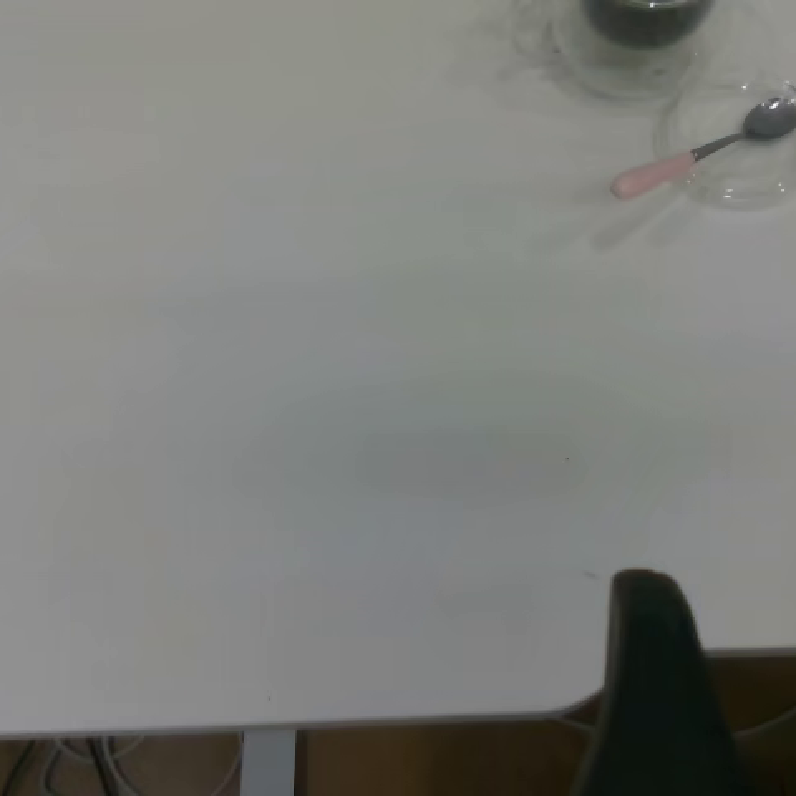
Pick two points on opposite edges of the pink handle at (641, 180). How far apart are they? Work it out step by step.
True span: about 4.8 cm
Edges: (612, 190), (694, 163)
Span in pixels = sqrt((694 - 612)^2 + (190 - 163)^2) = 86 px
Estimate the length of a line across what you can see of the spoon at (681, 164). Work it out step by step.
True span: about 11.4 cm
Edges: (619, 196), (795, 108)
Span in pixels = sqrt((795 - 619)^2 + (196 - 108)^2) = 197 px
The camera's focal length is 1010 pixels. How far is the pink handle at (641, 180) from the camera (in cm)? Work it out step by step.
Distance from the camera = focal length * true span / span in pixels = 1010 * 4.8 / 86 = 56.4 cm
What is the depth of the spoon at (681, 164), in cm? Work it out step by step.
Distance from the camera = focal length * true span / span in pixels = 1010 * 11.4 / 197 = 58.4 cm
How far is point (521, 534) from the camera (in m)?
0.481
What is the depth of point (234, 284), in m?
0.540
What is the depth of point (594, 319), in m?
0.529
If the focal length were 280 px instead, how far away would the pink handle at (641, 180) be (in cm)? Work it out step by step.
Distance from the camera = focal length * true span / span in pixels = 280 * 4.8 / 86 = 15.6 cm
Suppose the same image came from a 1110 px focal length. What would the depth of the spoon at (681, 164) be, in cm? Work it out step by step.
Distance from the camera = focal length * true span / span in pixels = 1110 * 11.4 / 197 = 64.2 cm
